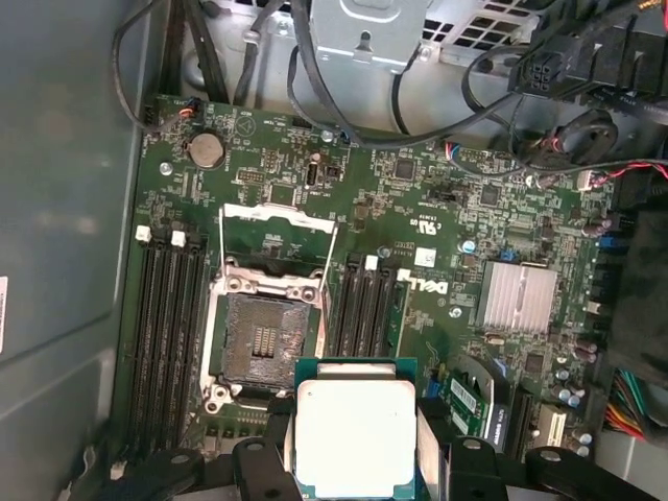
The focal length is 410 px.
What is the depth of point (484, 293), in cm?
27.2
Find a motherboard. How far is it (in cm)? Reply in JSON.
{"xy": [288, 242], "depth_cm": 26.7}
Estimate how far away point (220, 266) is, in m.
0.262
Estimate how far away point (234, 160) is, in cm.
26.0
